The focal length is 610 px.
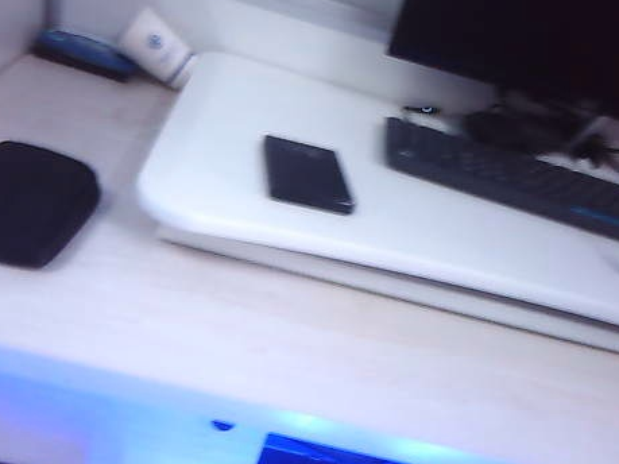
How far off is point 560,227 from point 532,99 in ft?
0.940

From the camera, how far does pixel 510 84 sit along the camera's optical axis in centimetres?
82.0

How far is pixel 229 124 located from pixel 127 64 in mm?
253

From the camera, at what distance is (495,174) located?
698 millimetres

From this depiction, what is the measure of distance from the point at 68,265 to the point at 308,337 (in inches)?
7.79

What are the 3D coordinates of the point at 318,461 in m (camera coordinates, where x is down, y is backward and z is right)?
(0.507, -1.331, 0.021)

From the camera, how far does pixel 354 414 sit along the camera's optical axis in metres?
0.433

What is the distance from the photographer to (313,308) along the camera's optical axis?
1.712 feet

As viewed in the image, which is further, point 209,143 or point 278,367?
point 209,143

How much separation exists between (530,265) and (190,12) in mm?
575

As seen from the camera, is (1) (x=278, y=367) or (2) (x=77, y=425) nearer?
(1) (x=278, y=367)

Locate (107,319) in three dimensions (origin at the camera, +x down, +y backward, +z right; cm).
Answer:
(6.3, -43.5, -14.7)

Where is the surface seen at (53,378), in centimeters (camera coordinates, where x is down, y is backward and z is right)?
(9.7, -39.7, -17.1)

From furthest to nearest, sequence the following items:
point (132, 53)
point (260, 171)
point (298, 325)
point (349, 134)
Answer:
point (132, 53), point (349, 134), point (260, 171), point (298, 325)

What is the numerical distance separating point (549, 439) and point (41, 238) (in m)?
0.417

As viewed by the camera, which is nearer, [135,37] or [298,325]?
[298,325]

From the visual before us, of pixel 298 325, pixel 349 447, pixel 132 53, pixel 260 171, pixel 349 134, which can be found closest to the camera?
pixel 349 447

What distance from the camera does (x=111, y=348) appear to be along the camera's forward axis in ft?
1.357

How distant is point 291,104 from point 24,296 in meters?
0.428

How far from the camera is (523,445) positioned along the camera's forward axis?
1.507ft

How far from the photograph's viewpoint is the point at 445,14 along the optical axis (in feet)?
2.550

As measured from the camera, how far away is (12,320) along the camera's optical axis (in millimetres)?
406

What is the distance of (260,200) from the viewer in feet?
1.747
